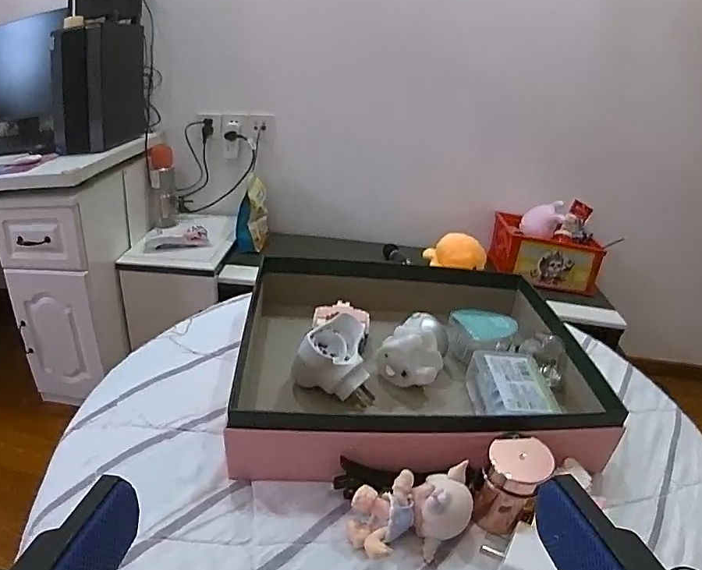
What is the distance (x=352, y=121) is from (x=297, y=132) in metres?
0.172

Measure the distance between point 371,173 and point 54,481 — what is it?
1346 mm

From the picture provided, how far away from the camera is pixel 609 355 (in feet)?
1.553

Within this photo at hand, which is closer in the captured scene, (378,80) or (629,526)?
(629,526)

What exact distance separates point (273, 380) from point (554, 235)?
1241mm

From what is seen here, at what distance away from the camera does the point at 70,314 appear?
3.678 ft

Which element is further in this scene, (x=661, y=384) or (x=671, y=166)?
(x=661, y=384)

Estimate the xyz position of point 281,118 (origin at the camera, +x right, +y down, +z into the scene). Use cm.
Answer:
(-20.8, -51.9, 142.3)

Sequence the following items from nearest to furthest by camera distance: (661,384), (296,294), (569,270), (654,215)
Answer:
1. (296,294)
2. (569,270)
3. (654,215)
4. (661,384)

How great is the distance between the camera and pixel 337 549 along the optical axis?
0.247 metres

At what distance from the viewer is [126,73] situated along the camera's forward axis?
1181mm

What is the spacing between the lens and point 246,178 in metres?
1.487

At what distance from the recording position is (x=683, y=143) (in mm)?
1370

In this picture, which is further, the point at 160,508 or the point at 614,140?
the point at 614,140

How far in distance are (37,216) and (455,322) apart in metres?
1.054

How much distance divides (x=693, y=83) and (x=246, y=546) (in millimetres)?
1864

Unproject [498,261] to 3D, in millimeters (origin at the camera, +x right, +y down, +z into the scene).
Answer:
(460, -80, 1462)

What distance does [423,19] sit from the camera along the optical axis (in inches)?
50.38

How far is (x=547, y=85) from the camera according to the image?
4.407 feet

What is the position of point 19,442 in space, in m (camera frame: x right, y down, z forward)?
(-0.962, 0.431, 1.097)

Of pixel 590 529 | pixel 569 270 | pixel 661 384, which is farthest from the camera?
pixel 661 384

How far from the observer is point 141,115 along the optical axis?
1.322m

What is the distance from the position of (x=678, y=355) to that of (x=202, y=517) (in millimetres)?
2106
